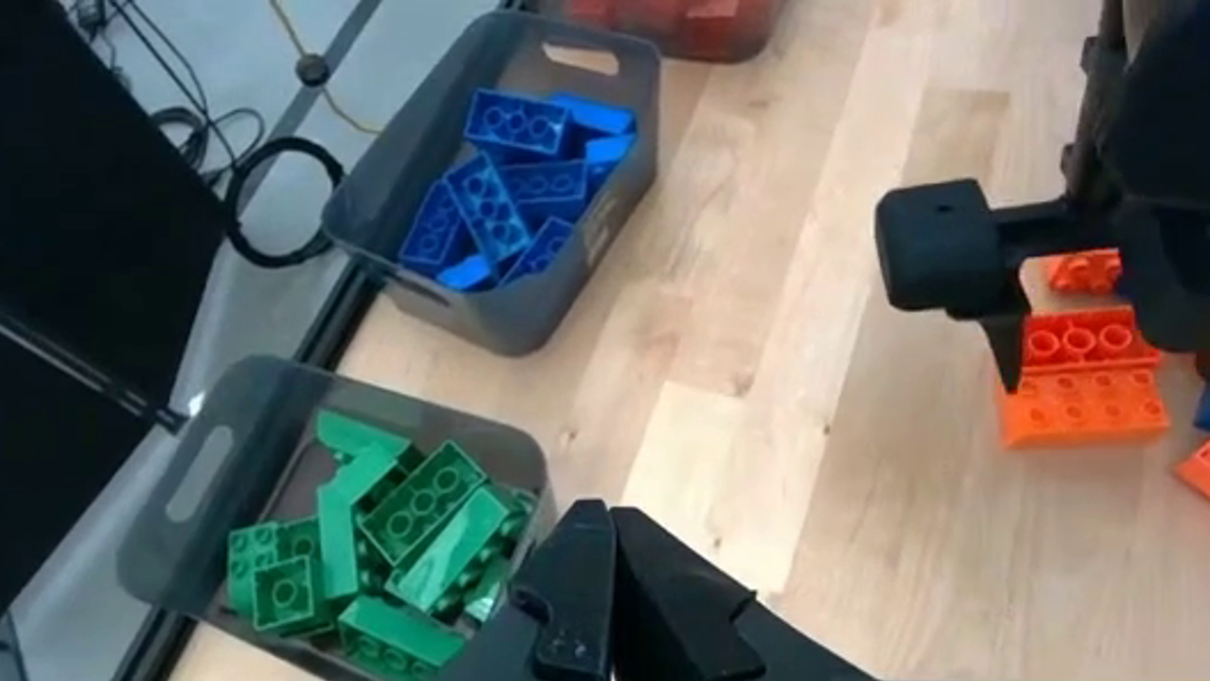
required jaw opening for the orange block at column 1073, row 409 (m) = 0.04
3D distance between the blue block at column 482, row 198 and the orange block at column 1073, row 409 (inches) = 14
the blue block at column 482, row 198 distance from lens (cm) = 47
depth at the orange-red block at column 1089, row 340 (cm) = 37
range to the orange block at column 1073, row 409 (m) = 0.35
